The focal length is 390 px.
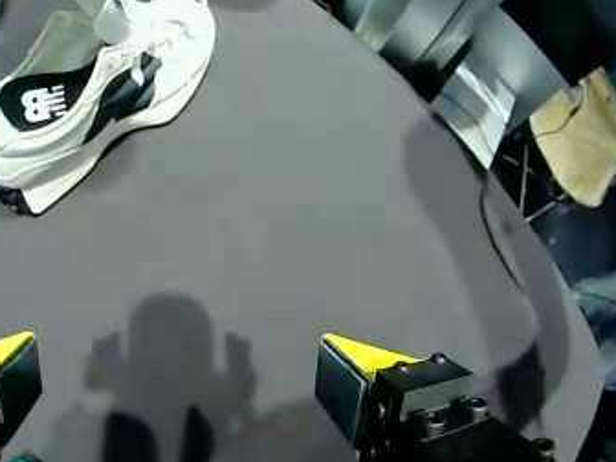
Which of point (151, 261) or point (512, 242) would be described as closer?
point (151, 261)

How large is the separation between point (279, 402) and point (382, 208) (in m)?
0.224

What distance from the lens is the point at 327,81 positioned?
0.453 meters

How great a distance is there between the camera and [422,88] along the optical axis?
91.9 centimetres

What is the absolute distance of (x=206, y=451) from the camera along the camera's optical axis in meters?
0.276

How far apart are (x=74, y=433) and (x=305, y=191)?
12.06 inches

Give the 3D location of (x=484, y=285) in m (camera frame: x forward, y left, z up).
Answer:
(0.449, -0.226, -0.068)

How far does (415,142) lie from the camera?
0.475 m

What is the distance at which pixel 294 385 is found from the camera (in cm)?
32.3

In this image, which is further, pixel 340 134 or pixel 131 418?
pixel 340 134

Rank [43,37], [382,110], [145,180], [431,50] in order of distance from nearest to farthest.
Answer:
[43,37], [145,180], [382,110], [431,50]

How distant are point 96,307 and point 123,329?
2.9cm

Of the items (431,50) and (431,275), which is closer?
(431,275)

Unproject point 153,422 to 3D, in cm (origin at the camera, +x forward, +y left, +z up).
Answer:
(26.7, 11.3, -15.7)

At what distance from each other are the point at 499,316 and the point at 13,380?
49.9 centimetres

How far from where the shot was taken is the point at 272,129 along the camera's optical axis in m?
0.398

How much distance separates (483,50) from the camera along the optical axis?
105.4 centimetres

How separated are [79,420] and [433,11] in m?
0.881

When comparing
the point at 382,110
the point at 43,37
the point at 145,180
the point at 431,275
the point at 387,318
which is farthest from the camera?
the point at 382,110

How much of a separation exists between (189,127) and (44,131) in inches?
6.26

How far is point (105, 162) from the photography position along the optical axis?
1.037ft

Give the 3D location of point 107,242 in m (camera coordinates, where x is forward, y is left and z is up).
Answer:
(0.296, 0.168, -0.012)

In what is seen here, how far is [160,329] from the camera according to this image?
293 millimetres
